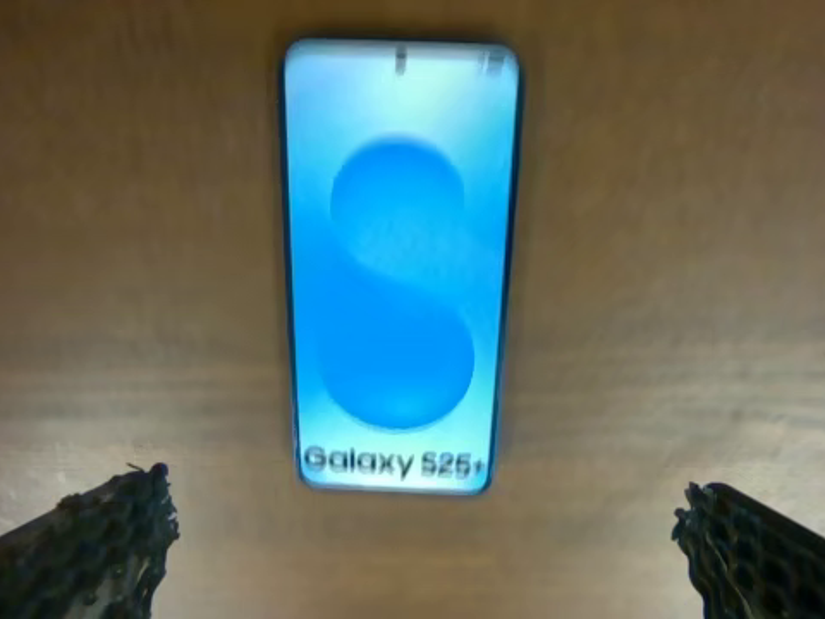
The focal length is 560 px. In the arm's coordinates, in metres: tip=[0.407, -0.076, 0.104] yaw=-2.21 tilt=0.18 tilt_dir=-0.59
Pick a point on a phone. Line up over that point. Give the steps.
Phone: at (399, 119)
Where the gripper would land: (438, 326)
Offset right in the image ≈ -0.012 m
Offset up in the image ≈ 0.068 m
Image right, in the arm's axes = (cos(yaw), sin(yaw)) = (cos(-2.21), sin(-2.21)) = (-0.597, -0.803)
Image up, in the arm's axes = (-sin(yaw), cos(yaw)) = (0.803, -0.597)
Move = offset right × image right + offset up × image up = -0.012 × (-0.597, -0.803) + 0.068 × (0.803, -0.597) = (0.062, -0.031) m
Goal = tip + move = (0.407, -0.076) + (0.062, -0.031) = (0.469, -0.107) m
Distance to move = √(0.062² + (-0.031)²) = 0.069 m
Lined up before moving (within 0.02 m)? 0.069 ≥ 0.02, so no
